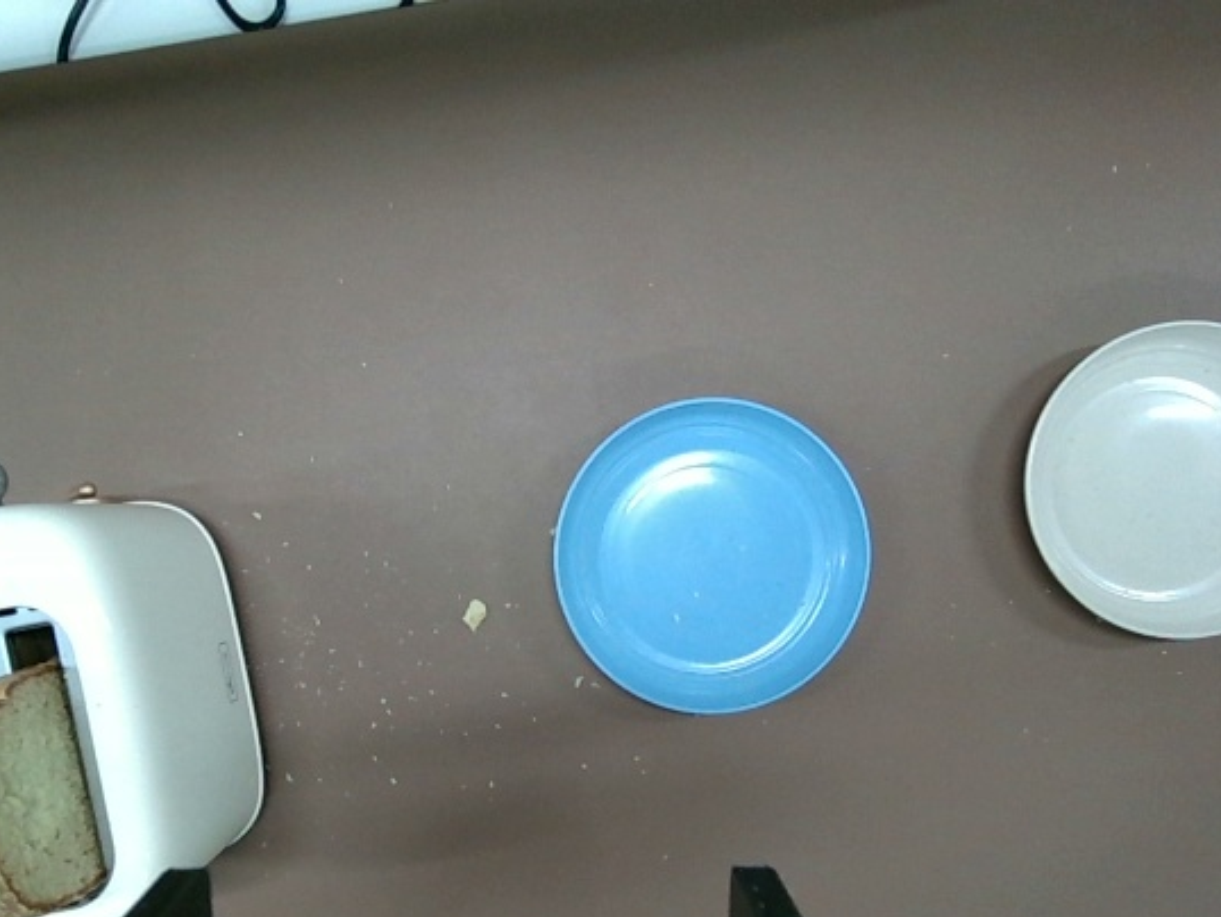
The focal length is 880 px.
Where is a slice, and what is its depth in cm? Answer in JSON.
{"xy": [10, 788], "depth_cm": 38.3}
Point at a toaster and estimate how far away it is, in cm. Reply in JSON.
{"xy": [105, 589], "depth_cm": 43.2}
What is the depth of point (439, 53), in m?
0.570
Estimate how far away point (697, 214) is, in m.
0.570
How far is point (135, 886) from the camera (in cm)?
43.1
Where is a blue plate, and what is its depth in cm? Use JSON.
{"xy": [711, 554], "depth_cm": 56.8}
